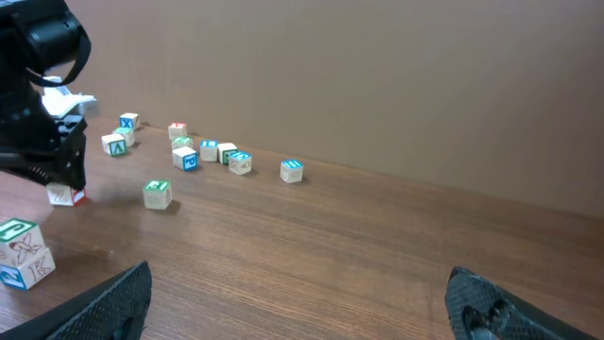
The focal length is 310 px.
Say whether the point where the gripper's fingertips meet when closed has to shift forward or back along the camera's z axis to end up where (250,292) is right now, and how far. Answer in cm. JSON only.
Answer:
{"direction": "forward", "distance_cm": 22.7}

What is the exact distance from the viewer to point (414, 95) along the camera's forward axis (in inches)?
21.72

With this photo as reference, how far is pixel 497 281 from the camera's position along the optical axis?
0.375m

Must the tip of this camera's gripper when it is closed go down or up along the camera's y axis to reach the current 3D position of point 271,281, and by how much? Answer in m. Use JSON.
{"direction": "down", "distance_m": 0.089}

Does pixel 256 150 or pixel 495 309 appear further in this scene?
pixel 256 150

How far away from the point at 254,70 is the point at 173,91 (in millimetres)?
203

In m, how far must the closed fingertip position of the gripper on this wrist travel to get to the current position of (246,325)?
0.226

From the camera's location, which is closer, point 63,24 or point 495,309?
point 495,309

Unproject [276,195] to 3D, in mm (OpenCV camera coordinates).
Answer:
(-38, 44, 503)

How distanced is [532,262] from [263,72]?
540 millimetres

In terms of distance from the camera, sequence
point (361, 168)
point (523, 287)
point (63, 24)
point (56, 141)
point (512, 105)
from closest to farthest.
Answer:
point (63, 24) < point (56, 141) < point (523, 287) < point (512, 105) < point (361, 168)

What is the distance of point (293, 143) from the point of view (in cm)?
65.4

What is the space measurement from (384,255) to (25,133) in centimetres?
43.3

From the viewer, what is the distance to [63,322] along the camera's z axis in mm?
61

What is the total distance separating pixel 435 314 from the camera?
1.050ft

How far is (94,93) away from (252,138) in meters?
0.413

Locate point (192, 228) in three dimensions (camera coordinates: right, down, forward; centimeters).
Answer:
(-14.1, 7.9, 40.7)

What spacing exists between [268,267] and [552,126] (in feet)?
1.726

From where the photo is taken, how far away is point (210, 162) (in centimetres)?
58.6

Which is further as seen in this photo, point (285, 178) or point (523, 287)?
point (285, 178)

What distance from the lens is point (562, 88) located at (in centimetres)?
48.7

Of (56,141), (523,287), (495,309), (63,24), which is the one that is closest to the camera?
(495,309)

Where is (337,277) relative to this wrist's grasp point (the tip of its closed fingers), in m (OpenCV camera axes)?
(0.045, 0.091, 0.260)

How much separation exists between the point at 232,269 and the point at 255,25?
44.5 centimetres

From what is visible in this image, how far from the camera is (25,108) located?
312 millimetres

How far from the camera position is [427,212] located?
50.9 cm

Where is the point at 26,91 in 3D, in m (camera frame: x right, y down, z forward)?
(-0.279, -0.080, 0.311)
